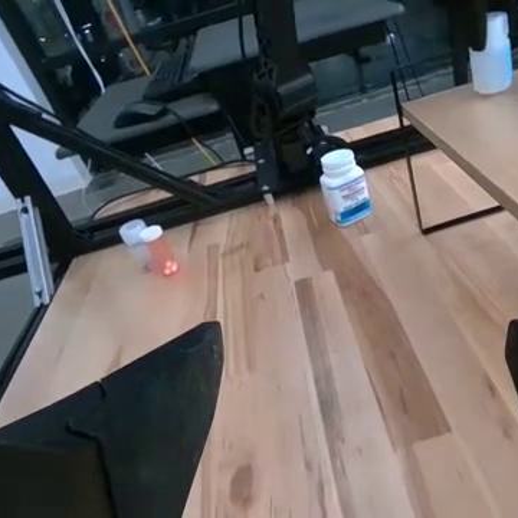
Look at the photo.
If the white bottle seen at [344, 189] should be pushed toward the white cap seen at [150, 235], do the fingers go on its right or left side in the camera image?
Right.
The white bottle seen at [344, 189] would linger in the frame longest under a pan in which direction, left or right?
Right.
